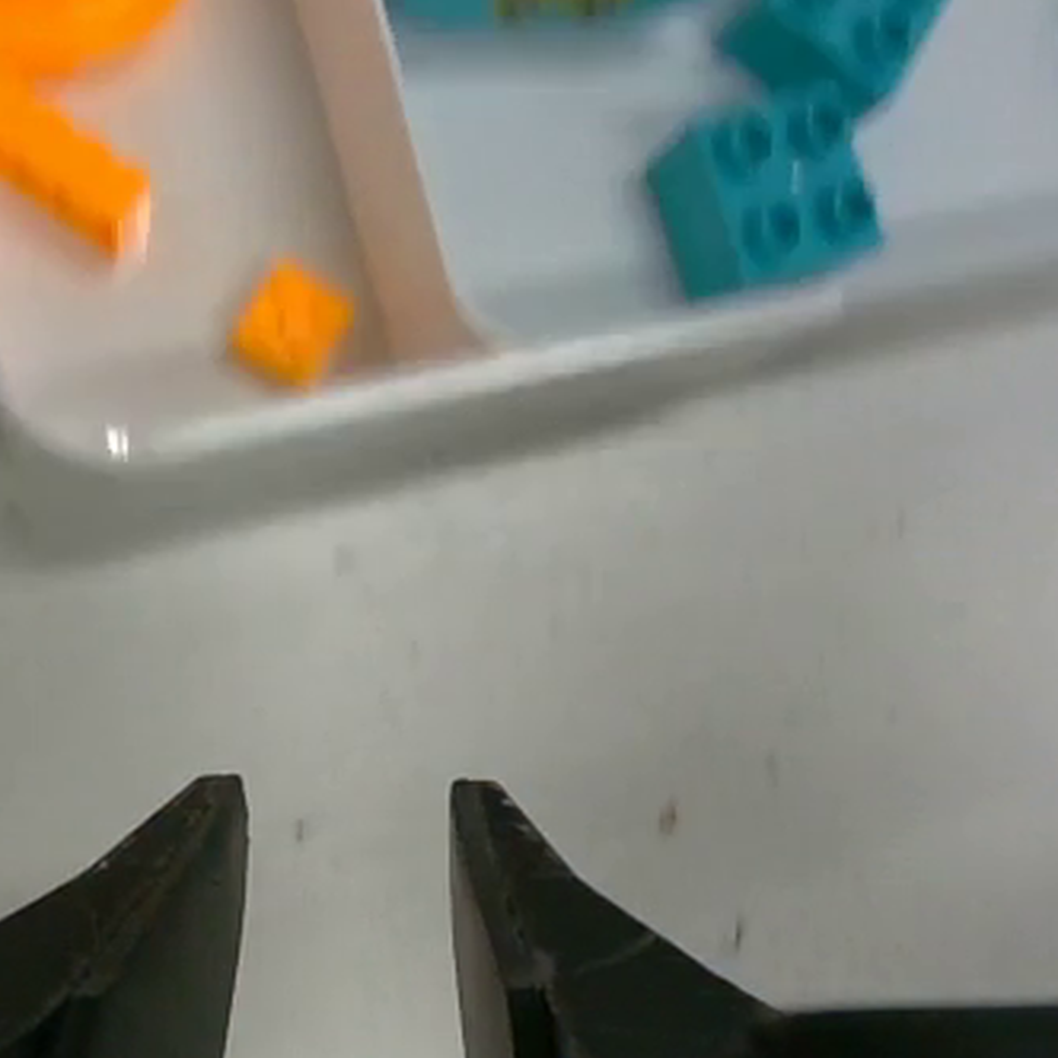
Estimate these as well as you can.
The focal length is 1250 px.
Operator: If the white tray at column 253, row 157 were pushed to the right in the image, would it end up nearer the photo's centre?
A. no
B. yes
Robot: B
Operator: As a diptych made by cutting this image in two, which panel shows the orange brick at column 294, row 320, left or right?
A. right
B. left
Robot: B
